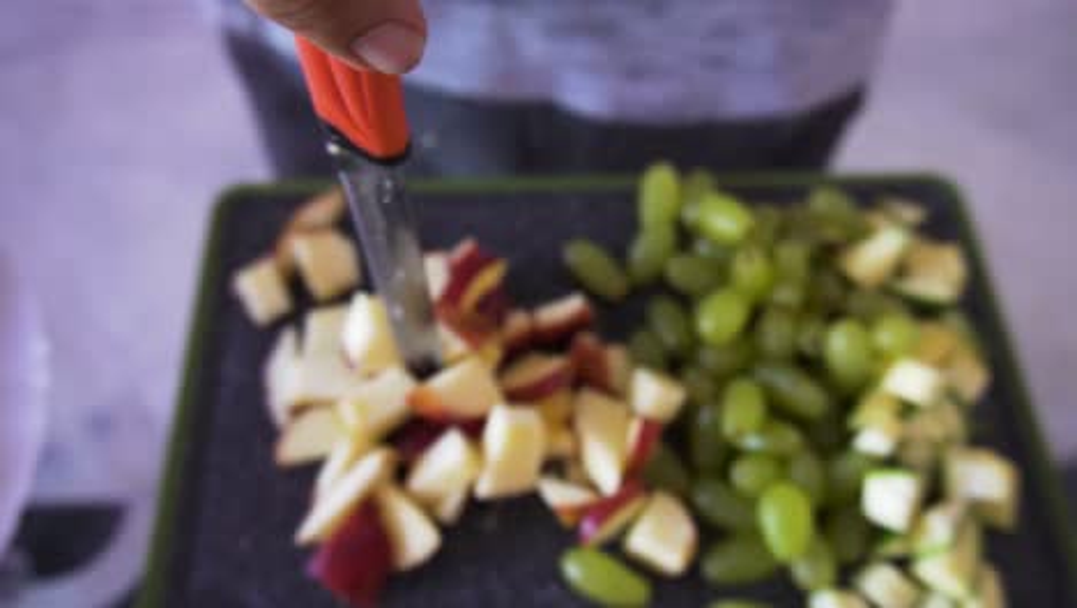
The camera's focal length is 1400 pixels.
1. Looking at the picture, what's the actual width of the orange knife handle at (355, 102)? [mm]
20 millimeters
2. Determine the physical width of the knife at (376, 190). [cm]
1.7 centimeters
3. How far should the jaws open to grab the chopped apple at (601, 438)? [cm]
1.6 centimeters
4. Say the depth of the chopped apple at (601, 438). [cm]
45.9 centimeters
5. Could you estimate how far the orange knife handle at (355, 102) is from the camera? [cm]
36.7 centimeters
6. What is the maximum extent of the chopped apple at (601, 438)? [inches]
1.3 inches
